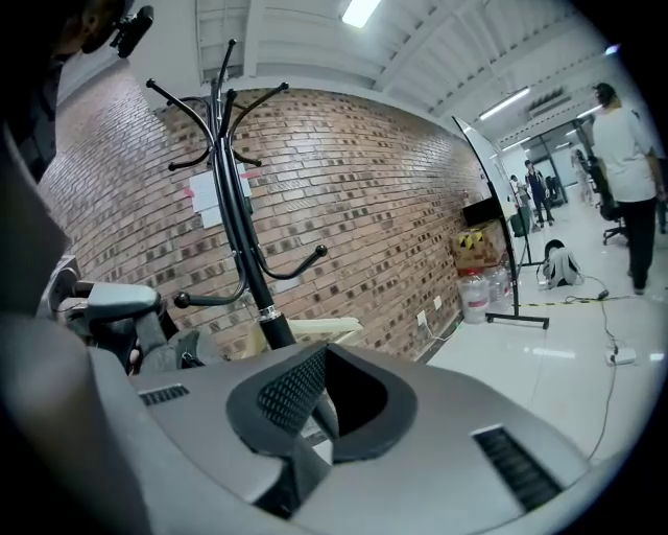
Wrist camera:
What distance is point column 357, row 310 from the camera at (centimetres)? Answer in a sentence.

It's 82.7 centimeters away.

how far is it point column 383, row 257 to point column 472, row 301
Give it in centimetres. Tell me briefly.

Approximately 100.7 centimeters.

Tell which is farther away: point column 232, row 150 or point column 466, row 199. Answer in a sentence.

It's point column 466, row 199.

